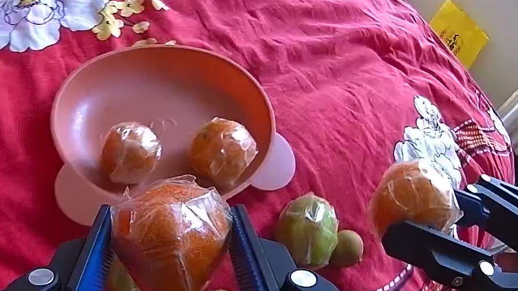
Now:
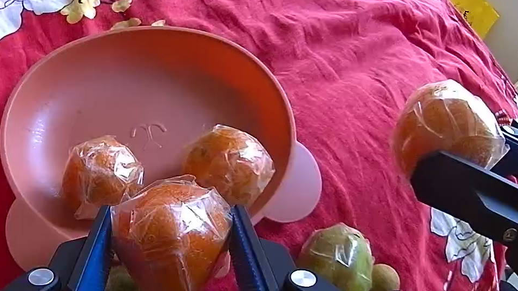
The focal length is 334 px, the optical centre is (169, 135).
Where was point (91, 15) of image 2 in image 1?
[116, 34]
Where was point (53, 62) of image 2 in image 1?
[89, 69]
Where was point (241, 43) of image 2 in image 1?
[235, 60]
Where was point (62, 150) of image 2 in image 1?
[97, 134]
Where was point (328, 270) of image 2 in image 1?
[300, 224]
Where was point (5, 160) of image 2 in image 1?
[55, 137]
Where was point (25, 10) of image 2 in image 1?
[62, 27]
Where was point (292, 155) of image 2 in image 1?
[272, 141]
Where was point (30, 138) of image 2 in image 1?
[73, 123]
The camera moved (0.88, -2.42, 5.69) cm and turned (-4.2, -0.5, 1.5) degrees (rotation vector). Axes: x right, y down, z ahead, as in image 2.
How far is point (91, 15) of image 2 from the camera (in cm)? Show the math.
Match in image 1: (116, 34)
Lens distortion: too large to triangulate
Estimated depth ≈ 22.0 cm
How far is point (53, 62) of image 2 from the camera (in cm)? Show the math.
Match in image 1: (89, 69)
Lens distortion: too large to triangulate
Estimated depth ≈ 18.0 cm
